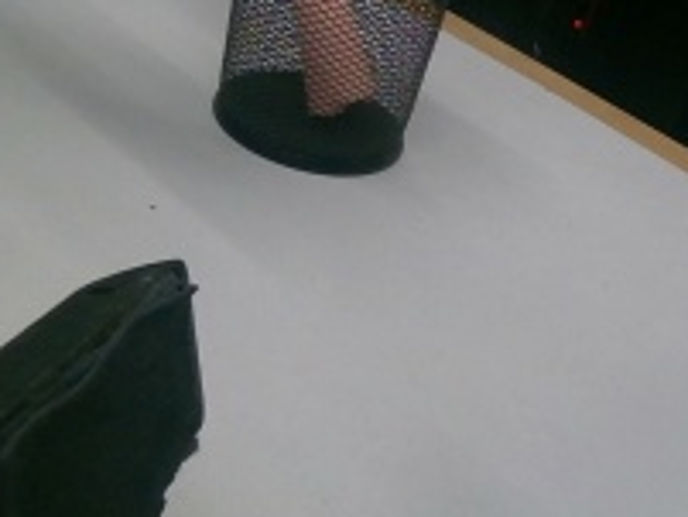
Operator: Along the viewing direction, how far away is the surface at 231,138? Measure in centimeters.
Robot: 31.0 cm or so.
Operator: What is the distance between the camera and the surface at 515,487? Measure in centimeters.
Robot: I'd estimate 19.9 cm.
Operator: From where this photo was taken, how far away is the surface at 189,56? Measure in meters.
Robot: It's about 0.361 m away.
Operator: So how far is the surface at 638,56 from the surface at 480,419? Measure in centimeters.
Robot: Estimated: 169.0 cm.
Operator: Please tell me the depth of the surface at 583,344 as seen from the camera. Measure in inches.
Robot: I'd say 10.1 in.
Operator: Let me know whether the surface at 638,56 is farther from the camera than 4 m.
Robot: nope
